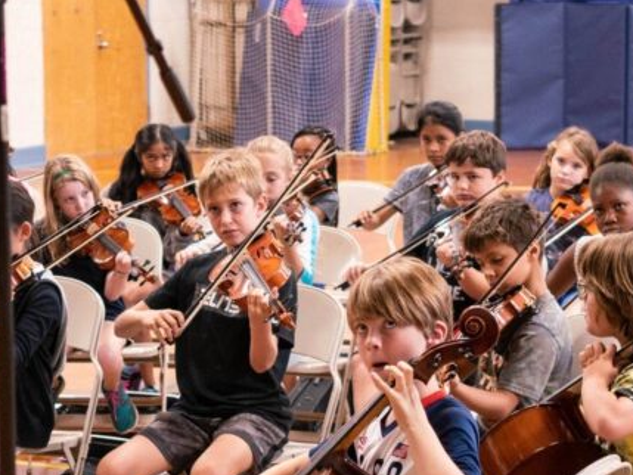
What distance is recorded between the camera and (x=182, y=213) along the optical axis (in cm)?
610

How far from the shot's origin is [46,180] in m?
5.58

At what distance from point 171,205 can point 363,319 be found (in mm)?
2965

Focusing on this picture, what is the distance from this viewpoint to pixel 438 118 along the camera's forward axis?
21.2 ft

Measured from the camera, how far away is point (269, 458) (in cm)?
411

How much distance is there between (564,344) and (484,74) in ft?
36.7

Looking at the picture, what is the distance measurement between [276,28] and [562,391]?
10.6 m

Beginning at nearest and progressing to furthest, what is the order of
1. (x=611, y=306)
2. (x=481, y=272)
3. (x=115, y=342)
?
(x=611, y=306) → (x=481, y=272) → (x=115, y=342)

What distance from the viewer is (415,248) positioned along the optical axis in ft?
17.9

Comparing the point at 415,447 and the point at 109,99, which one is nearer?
the point at 415,447

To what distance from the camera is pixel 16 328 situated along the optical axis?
4.41 metres

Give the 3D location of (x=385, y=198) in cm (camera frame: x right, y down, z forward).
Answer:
(27, -15, 652)

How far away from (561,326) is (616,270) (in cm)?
72

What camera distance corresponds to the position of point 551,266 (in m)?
5.21

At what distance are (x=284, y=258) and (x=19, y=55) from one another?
337 inches

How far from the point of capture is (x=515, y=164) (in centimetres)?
1301

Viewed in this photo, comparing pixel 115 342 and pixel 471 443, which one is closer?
pixel 471 443

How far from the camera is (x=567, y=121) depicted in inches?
537

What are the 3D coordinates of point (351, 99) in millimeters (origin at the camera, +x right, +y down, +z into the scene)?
(291, -1133, 13690)

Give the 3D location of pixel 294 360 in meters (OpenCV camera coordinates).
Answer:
(-0.07, 0.36, 4.87)

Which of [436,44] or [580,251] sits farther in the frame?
[436,44]

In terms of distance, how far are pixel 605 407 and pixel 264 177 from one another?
2.30 m

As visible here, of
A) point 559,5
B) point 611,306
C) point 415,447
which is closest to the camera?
point 415,447
